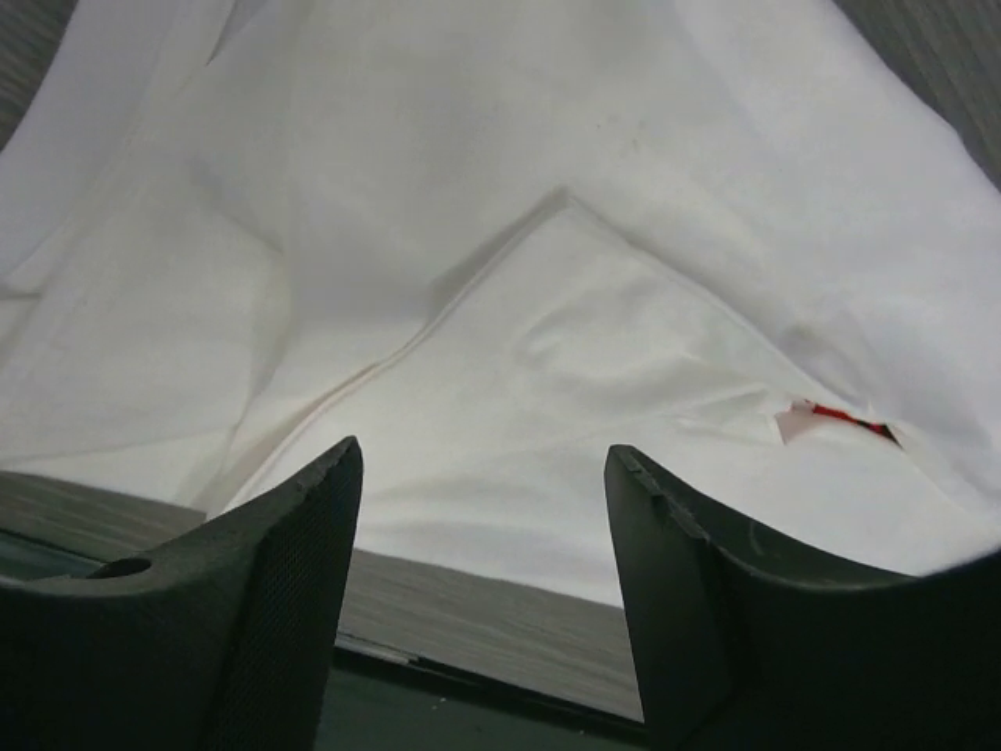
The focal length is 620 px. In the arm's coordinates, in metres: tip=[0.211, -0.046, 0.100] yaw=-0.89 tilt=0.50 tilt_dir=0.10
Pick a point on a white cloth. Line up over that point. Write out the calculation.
White cloth: pixel (377, 227)
Where the gripper would land: (426, 336)
Error right in the picture ≈ -0.014 m
Error up in the picture ≈ 0.038 m
Picture right, in the arm's axes = (cos(yaw), sin(yaw)) = (cos(-0.89), sin(-0.89)) = (0.629, -0.777)
Picture up, in the arm's axes = (-sin(yaw), cos(yaw)) = (0.777, 0.629)
Move = error right * picture right + error up * picture up = -0.014 * (0.629, -0.777) + 0.038 * (0.777, 0.629) = (0.021, 0.035) m
New position = tip + move = (0.211, -0.046) + (0.021, 0.035) = (0.232, -0.011) m
Distance to move = sqrt(0.021^2 + 0.035^2) = 0.041 m
Lined up already (within 0.02 m)? 0.041 >= 0.02, so no
